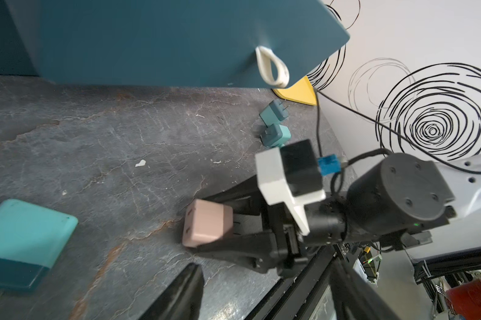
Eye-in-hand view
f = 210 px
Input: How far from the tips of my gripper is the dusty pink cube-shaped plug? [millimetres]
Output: 129
